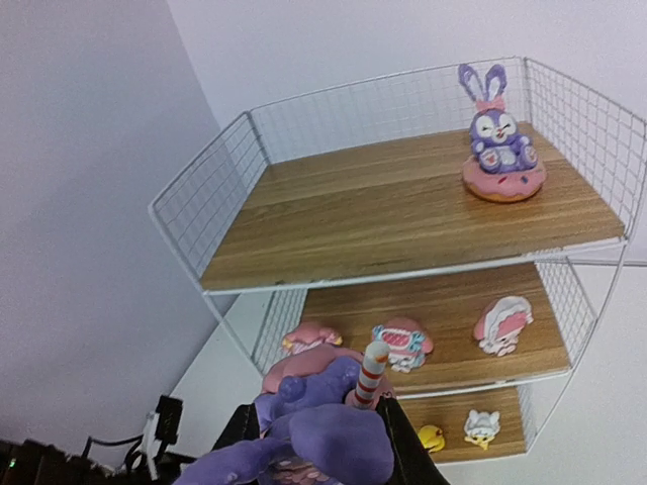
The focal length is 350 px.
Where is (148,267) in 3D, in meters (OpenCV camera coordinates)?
(-0.345, 0.050, 0.656)

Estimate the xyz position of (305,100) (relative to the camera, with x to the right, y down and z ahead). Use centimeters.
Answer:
(-2.2, -29.9, 68.7)

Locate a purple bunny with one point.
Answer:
(333, 404)

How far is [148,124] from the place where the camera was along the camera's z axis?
25.01 inches

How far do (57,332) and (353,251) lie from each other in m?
0.556

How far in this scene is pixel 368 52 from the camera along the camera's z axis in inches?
22.26

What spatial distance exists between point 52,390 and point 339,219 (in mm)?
588

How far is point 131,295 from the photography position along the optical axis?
2.035 ft

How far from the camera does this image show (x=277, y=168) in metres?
0.367

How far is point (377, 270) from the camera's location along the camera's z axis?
201mm

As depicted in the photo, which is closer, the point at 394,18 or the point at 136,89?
the point at 394,18

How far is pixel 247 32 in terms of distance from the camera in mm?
624

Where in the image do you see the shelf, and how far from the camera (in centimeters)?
(405, 217), 22.9 centimeters

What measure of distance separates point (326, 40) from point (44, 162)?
0.548 metres

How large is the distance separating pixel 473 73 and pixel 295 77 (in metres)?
0.516

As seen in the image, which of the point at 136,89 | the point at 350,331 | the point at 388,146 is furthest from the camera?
the point at 136,89

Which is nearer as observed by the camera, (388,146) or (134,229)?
(388,146)

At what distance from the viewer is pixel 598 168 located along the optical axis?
499mm

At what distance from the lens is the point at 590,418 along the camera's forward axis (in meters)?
0.372
